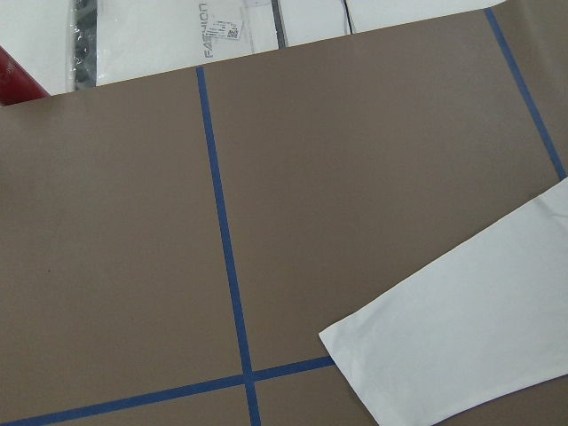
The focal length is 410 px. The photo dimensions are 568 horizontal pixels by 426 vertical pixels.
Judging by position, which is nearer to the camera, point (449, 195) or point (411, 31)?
point (449, 195)

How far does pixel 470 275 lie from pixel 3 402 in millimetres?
525

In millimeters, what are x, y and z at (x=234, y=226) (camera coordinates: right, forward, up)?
(-59, 487, -13)

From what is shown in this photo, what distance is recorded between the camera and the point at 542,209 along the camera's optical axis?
1.551 ft

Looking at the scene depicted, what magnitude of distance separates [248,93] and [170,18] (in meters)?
0.282

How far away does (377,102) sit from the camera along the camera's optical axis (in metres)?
0.528

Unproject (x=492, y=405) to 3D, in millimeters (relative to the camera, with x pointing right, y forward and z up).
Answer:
(209, 415, -191)

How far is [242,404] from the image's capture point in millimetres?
428

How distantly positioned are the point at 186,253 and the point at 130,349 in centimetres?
11.9

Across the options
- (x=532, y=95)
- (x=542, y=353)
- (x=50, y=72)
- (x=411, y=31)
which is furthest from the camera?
(x=50, y=72)

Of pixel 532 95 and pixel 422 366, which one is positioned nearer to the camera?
pixel 422 366

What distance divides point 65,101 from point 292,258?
375 mm

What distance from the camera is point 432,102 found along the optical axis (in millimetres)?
524

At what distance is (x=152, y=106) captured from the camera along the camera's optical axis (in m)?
0.544

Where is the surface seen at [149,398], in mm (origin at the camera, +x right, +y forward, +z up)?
(-142, 434, -193)

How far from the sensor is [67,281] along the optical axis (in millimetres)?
478

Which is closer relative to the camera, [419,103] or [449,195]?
[449,195]

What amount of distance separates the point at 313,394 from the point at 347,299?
0.104m

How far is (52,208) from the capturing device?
507mm

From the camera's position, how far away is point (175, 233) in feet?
1.602

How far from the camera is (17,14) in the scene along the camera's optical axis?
729mm

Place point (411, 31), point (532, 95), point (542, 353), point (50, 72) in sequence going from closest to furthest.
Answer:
point (542, 353) < point (532, 95) < point (411, 31) < point (50, 72)

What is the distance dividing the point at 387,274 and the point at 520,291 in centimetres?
14.3
